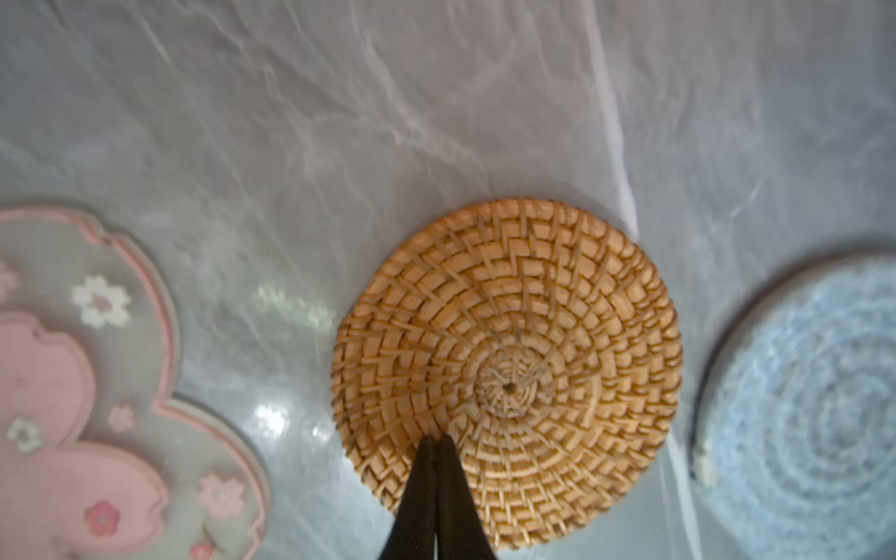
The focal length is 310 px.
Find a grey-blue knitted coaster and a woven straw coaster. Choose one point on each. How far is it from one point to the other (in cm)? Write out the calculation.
Grey-blue knitted coaster: pixel (794, 444), depth ≈ 11.2 cm
Woven straw coaster: pixel (508, 341), depth ≈ 9.4 cm
Difference across the image ≈ 11.3 cm
Depth difference = 11.2 - 9.4 = 1.8 cm
Straight-line distance = sqrt(difference across the image^2 + depth difference^2) = sqrt(11.3^2 + 1.8^2) = 11.4 cm
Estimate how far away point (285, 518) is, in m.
0.10
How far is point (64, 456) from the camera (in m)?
0.09
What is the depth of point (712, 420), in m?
0.11
